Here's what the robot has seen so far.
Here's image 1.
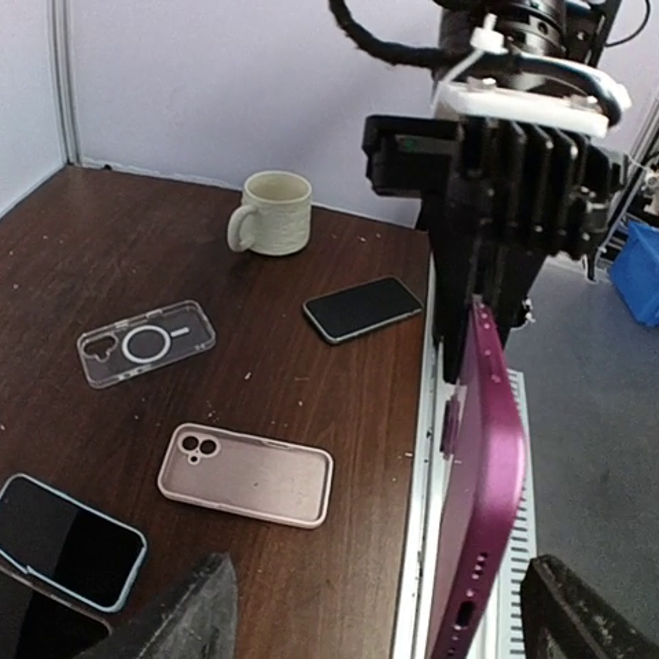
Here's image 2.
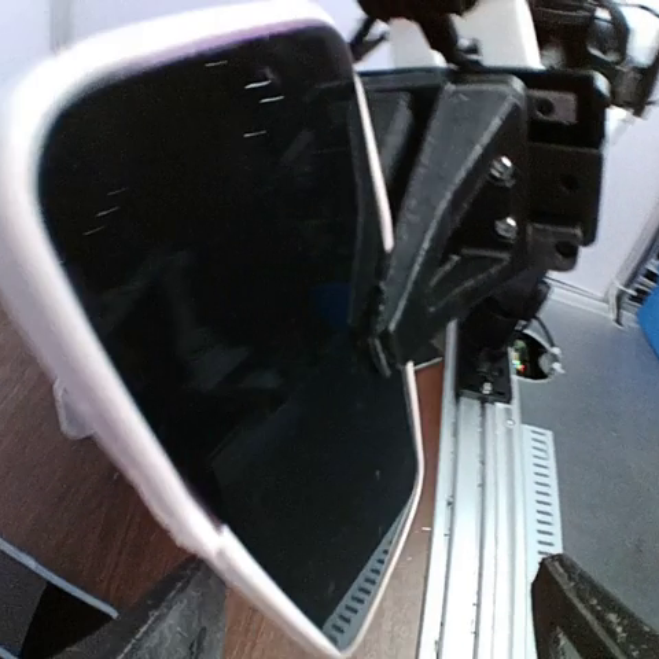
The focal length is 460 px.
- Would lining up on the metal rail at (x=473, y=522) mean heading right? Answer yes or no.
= yes
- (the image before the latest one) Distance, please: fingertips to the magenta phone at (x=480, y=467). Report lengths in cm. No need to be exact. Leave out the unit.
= 4
